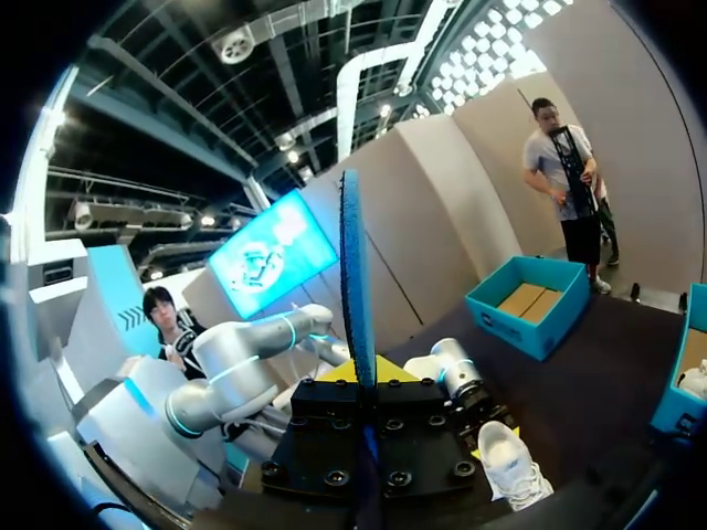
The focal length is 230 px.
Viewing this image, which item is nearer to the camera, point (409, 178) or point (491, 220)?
point (409, 178)

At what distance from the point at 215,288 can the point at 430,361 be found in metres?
2.354

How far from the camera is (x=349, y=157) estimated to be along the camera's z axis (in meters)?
1.790

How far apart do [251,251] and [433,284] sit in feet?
5.176

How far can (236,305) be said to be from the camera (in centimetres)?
178.6

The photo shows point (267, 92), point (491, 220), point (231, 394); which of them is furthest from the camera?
point (267, 92)

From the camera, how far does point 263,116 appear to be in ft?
14.468

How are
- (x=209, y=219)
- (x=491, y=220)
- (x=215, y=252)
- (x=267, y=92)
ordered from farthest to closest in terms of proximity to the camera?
(x=209, y=219) → (x=267, y=92) → (x=491, y=220) → (x=215, y=252)

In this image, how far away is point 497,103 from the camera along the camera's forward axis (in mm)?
1473

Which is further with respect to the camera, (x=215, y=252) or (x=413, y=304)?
(x=413, y=304)

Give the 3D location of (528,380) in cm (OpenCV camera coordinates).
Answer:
(43.2, 29.4, 47.0)

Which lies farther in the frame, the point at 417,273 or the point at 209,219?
the point at 209,219

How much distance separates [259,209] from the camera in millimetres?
6033

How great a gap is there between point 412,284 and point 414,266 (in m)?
0.175

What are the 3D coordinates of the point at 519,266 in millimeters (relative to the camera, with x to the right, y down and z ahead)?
(626, -21, 821)

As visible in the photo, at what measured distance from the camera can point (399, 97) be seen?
17.032ft

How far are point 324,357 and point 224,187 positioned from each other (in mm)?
6883

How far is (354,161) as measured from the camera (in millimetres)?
1796

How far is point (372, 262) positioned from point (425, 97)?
5.679 meters

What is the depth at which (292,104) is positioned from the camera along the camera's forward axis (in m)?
4.305

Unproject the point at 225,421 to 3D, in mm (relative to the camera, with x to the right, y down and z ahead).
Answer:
(-281, 294, 322)

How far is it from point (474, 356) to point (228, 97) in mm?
5580

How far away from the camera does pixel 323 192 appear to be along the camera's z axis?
6.359 ft
